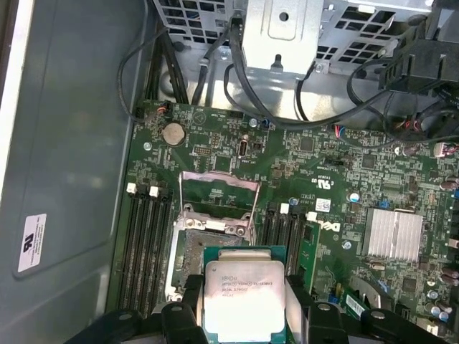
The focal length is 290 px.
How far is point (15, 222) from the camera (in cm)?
14.1
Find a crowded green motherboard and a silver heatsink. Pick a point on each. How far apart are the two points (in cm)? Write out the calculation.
Crowded green motherboard: at (323, 195), depth ≈ 26.0 cm
Silver heatsink: at (392, 232), depth ≈ 24.7 cm
Difference in the image plane ≈ 6.5 cm
Depth difference = 26.0 - 24.7 = 1.3 cm
Straight-line distance = sqrt(difference in the image plane^2 + depth difference^2) = sqrt(6.5^2 + 1.3^2) = 6.6 cm
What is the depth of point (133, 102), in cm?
26.1
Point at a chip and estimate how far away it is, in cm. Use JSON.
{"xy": [306, 146], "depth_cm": 26.2}
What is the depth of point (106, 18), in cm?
19.5
